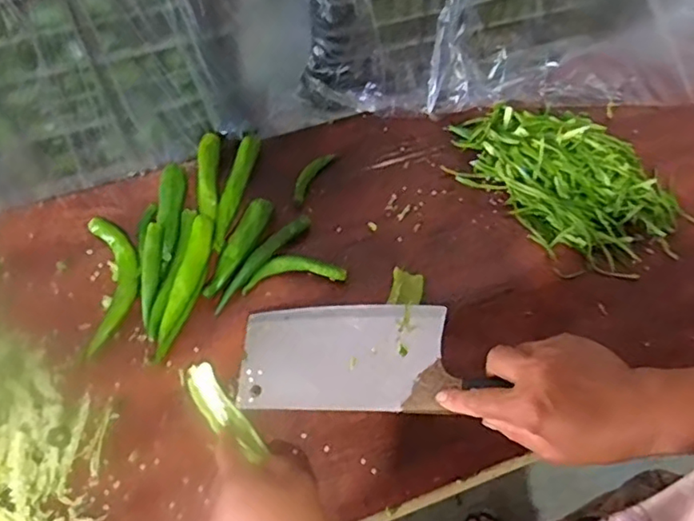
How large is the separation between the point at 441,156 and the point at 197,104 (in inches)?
10.39

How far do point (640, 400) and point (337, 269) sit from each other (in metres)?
0.298

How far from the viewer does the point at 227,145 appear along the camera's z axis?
627 mm

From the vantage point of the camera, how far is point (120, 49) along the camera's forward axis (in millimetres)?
490

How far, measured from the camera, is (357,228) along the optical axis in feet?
2.014

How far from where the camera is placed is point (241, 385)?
0.520 m

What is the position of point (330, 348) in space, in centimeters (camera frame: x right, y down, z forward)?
(-1.4, 7.5, 50.3)

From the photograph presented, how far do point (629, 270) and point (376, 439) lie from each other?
315 mm

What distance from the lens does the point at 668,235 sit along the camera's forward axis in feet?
2.033

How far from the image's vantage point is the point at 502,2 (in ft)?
2.096

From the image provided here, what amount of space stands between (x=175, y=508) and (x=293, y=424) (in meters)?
0.116

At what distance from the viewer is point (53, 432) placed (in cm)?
49.1

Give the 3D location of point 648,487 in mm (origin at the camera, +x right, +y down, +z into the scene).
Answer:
(236, 177, 465)

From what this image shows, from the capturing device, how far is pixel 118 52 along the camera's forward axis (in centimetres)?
49.2

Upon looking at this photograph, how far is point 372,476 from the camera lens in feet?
1.655

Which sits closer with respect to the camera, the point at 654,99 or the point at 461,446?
the point at 461,446

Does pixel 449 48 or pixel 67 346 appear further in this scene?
pixel 449 48

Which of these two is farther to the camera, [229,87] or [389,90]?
[389,90]

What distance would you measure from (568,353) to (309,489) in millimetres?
216

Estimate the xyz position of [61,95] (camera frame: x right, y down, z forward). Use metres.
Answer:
(-0.241, -0.140, 0.503)

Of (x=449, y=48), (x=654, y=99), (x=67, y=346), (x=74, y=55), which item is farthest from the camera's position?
(x=654, y=99)

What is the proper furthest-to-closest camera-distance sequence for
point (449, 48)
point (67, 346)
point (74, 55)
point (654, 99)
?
point (654, 99)
point (449, 48)
point (67, 346)
point (74, 55)

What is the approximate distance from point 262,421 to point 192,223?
20.3 centimetres
